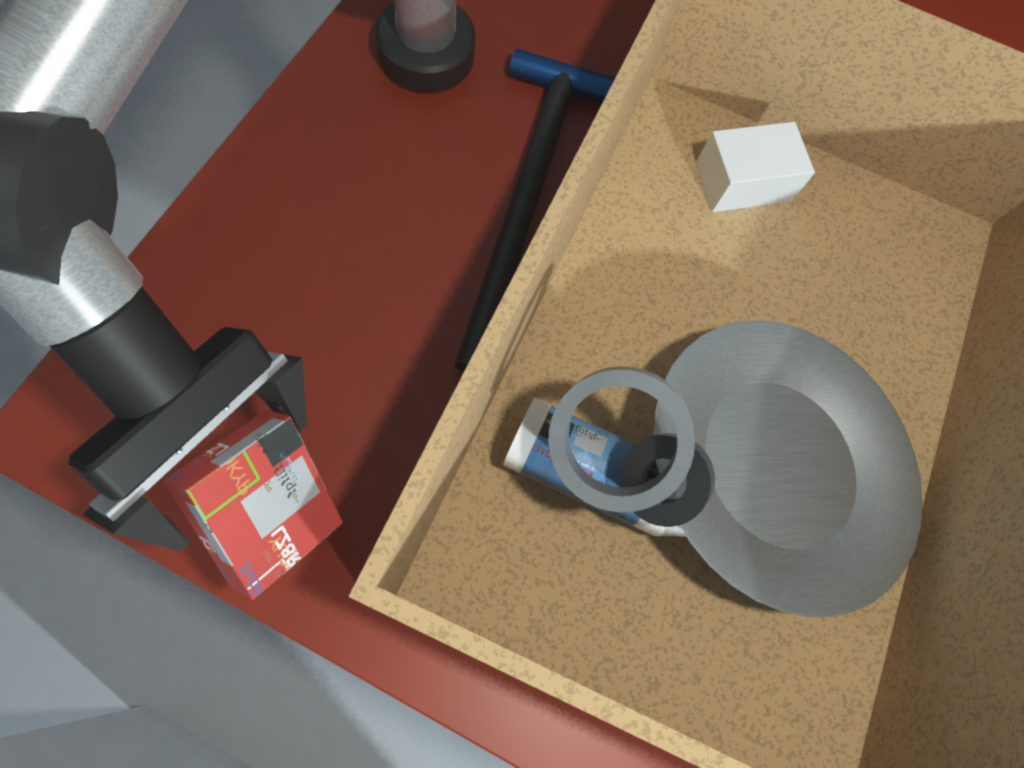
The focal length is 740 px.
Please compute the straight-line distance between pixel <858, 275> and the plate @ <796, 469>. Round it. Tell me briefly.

Looks like 23 centimeters.

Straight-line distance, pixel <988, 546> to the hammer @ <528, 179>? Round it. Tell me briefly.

~48 centimeters

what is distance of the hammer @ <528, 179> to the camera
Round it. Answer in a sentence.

I'd say 68 centimeters.

